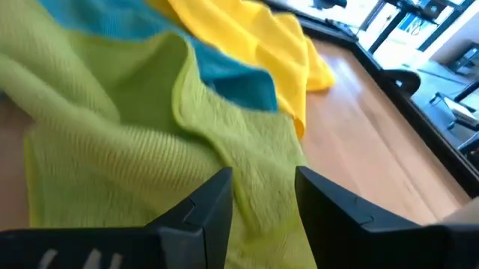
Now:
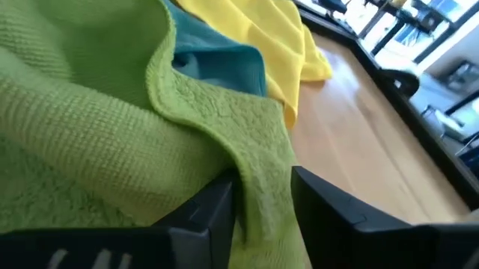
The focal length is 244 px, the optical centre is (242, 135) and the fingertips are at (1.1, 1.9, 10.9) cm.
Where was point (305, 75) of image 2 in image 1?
[310, 85]
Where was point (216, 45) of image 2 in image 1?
[231, 71]
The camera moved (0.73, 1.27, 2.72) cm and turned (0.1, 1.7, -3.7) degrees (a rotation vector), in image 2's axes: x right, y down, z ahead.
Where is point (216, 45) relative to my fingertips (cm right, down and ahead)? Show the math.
Same point in image 1: (231, 71)
Lens distortion: small
Corrected for the turn = (231, 71) rotated by (-0.1, -1.7, 3.7) degrees = (228, 71)
Disparity in y = 71 - 45 = 26 px
Pixels from centre = 71 - 135 = -64 px
Depth = (focal length * move down - pixels from centre * move ahead) / disparity = (244 * 1.27 - (-64) * 2.72) / 26 = (309.88 - (-174.08)) / 26 = 483.96 / 26 = 18.6 cm
Right of the camera = (x - centre x) * depth / focal length = (216 - 242) * 18.6 / 244 = -2.0 cm
Down from the camera = (y - centre y) * depth / focal length = (45 - 135) * 18.6 / 244 = -6.9 cm
From the fingertips = (right, down, depth) - fingertips = (-2.0, -6.9, 18.6) - (1.1, 1.9, 10.9) = (-3.1, -8.8, 7.7) cm
Between the fingers? no
